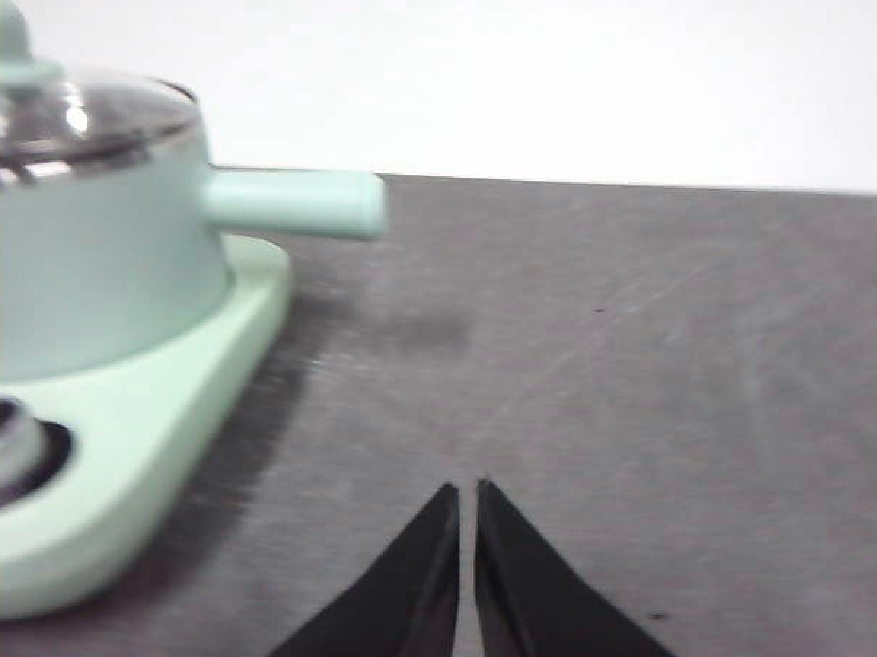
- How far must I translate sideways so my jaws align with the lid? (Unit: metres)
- 0.161 metres left
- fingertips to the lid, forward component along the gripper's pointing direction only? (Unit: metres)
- 0.168 metres
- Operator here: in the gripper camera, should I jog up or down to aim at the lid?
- Up
